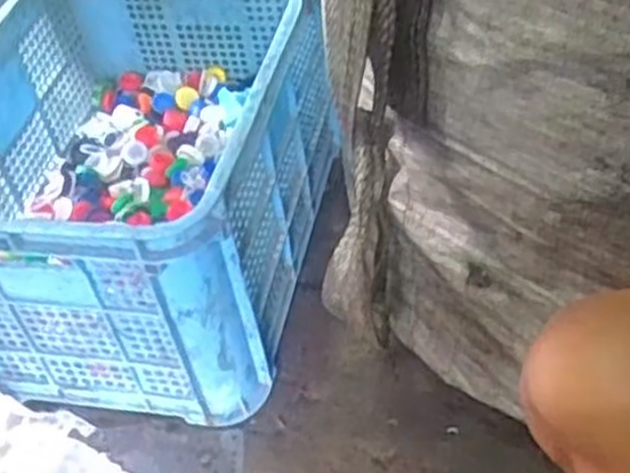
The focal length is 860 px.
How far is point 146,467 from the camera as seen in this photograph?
0.92 meters

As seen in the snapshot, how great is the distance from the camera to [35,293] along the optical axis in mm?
830

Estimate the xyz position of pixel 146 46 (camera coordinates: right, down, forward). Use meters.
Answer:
(-0.226, -0.258, 1.162)

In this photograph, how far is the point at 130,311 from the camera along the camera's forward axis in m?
0.82

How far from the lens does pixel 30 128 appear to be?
1044 mm

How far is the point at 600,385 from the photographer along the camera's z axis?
41.1 cm

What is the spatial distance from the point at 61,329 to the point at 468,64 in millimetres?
501

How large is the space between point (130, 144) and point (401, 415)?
1.618 ft

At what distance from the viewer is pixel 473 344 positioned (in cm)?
82.3

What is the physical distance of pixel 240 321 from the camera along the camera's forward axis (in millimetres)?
867

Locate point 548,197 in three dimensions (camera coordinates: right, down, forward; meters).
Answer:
(0.166, -0.028, 0.607)

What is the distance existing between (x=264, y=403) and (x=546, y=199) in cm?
45.1

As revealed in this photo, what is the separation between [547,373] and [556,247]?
240 millimetres

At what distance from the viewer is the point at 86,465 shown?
0.93 metres

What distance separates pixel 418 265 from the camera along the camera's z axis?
82.6cm

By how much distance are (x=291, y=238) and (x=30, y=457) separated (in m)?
0.37

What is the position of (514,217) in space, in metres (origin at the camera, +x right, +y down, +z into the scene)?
(0.155, -0.015, 0.663)

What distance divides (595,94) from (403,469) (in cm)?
50.0
